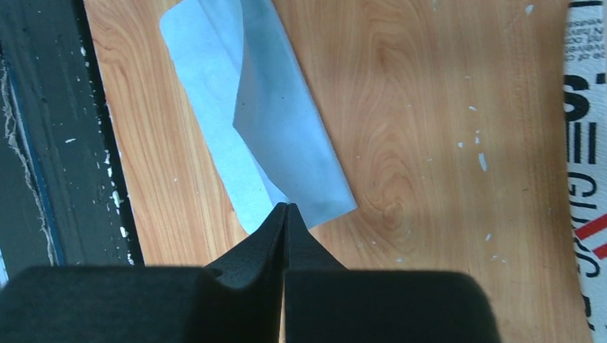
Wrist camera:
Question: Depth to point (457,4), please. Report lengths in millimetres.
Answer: I'd say 156 millimetres.

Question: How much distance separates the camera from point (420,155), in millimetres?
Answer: 172 millimetres.

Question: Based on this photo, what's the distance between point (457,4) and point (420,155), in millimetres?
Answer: Straight line: 72 millimetres.

